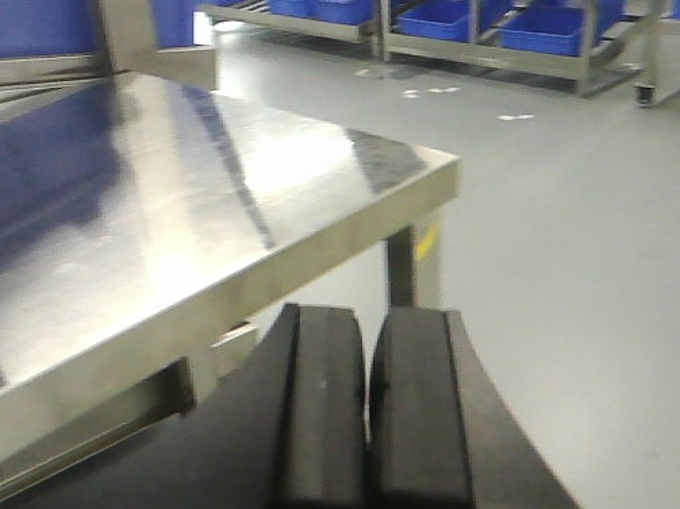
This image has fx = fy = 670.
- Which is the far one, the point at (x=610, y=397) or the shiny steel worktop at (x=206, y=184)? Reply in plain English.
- the point at (x=610, y=397)
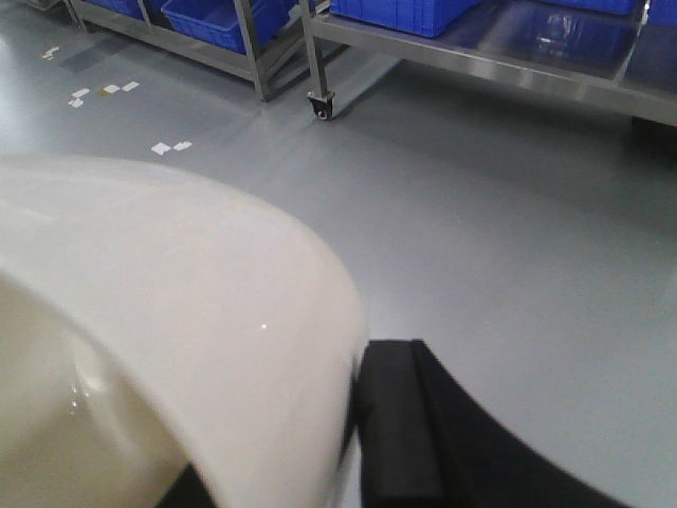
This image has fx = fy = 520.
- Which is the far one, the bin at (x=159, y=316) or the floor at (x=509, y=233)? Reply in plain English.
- the floor
